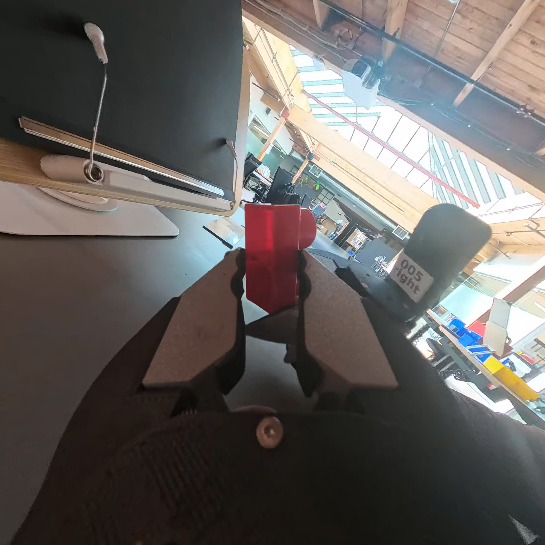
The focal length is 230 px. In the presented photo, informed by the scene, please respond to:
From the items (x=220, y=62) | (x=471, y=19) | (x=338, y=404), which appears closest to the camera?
(x=338, y=404)

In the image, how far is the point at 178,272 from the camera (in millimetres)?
285

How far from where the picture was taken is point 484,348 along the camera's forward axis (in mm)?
2077

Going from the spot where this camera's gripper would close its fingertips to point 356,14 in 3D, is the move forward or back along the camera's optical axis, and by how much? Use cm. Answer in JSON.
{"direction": "forward", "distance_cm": 322.1}

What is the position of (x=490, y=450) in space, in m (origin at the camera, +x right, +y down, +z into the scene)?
(0.258, 0.210, 0.270)

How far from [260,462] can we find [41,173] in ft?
0.63

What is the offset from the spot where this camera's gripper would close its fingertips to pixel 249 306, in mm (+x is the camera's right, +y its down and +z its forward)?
(-32, 63, 174)

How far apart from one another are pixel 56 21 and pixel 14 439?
0.22m

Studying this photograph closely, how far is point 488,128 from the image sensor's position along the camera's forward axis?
319.8cm

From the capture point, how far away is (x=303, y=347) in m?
0.07

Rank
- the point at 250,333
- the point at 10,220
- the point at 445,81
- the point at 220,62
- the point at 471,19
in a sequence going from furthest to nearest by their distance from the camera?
the point at 445,81 > the point at 471,19 > the point at 220,62 > the point at 10,220 > the point at 250,333

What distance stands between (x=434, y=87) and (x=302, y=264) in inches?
189.82

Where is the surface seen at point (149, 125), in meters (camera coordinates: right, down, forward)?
(-0.107, -0.128, 0.199)

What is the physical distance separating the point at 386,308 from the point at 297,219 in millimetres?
110

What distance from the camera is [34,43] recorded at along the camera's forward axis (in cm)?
12.5

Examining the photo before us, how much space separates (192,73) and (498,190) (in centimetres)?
651.7

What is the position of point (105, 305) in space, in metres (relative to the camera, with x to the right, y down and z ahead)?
(-0.136, 0.027, 0.187)

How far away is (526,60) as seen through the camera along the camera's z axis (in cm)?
248.5

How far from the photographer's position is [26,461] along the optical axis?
0.10 metres

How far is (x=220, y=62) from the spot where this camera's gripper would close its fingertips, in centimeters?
28.3

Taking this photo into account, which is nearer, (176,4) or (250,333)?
(250,333)

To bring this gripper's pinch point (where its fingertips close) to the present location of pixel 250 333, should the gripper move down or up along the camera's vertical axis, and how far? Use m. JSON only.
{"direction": "down", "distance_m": 0.049}

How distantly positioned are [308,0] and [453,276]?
5635mm

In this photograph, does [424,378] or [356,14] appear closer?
[424,378]

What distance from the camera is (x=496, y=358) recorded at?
75.80 inches

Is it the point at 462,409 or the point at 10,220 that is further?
the point at 462,409

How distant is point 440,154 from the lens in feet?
16.22
